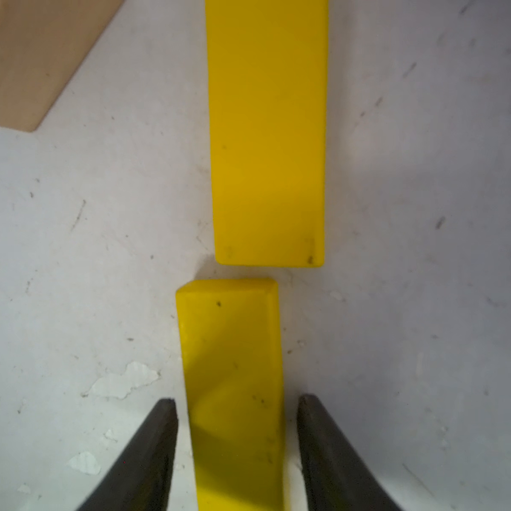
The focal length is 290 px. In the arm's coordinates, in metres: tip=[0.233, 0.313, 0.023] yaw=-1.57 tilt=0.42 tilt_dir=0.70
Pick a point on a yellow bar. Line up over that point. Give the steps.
Yellow bar: at (226, 311)
Going straight down, the gripper lands at: (236, 414)
Offset right in the picture ≈ -0.001 m
Offset up in the picture ≈ 0.036 m
Picture right, in the arm's axes = (cos(yaw), sin(yaw)) = (cos(-1.57), sin(-1.57)) = (0.001, -1.000)
Picture up, in the arm's axes = (-sin(yaw), cos(yaw)) = (1.000, 0.001)
Move = offset right × picture right + offset up × picture up = -0.001 × (0.001, -1.000) + 0.036 × (1.000, 0.001) = (0.036, 0.001) m
Goal = tip + move = (0.233, 0.313) + (0.036, 0.001) = (0.269, 0.314) m
Length of the move = √(0.036² + 0.001²) = 0.036 m
Lined up before moving (within 0.02 m)? 0.036 ≥ 0.02, so no
